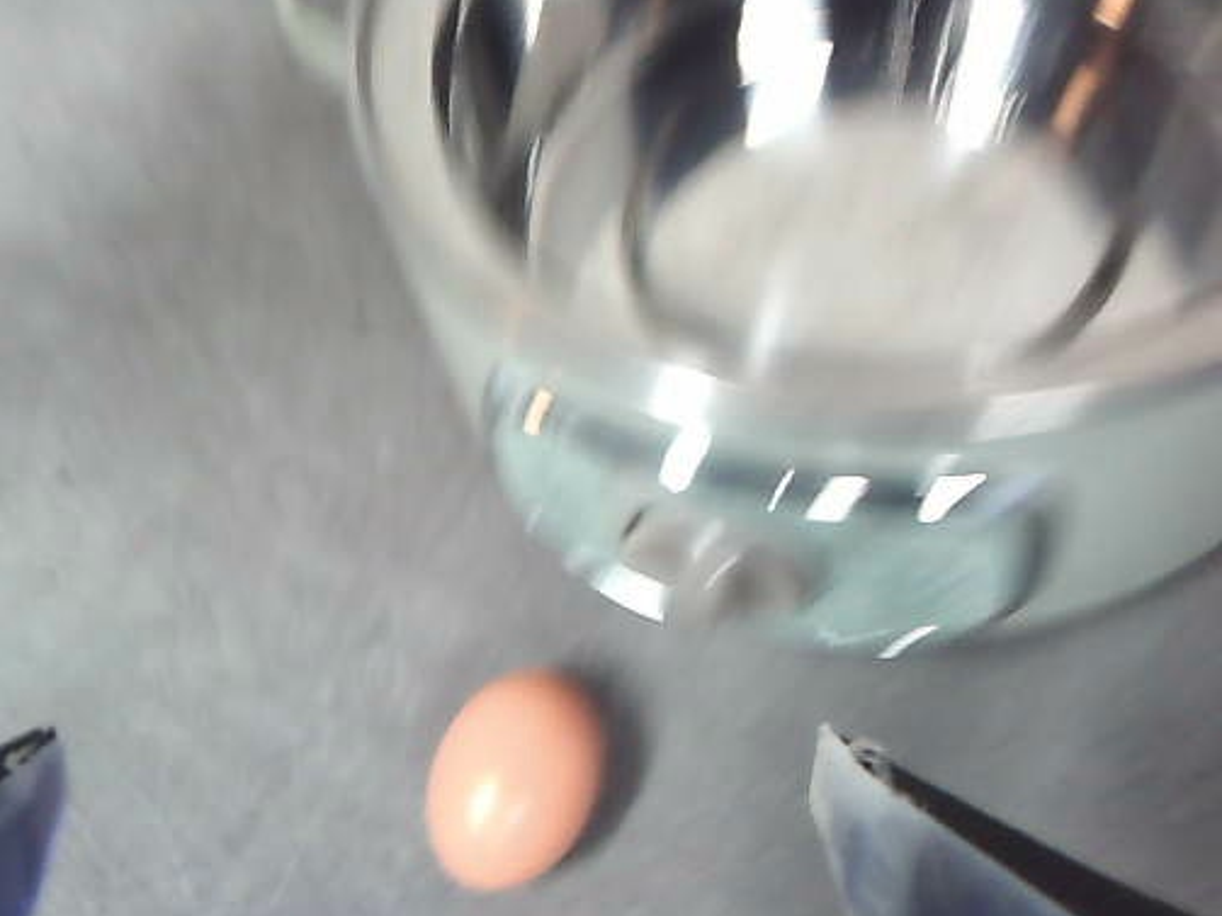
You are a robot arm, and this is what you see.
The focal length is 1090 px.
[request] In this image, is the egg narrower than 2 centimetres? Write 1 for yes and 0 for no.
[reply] 0
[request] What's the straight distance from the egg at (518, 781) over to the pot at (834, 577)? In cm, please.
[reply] 9.5 centimetres
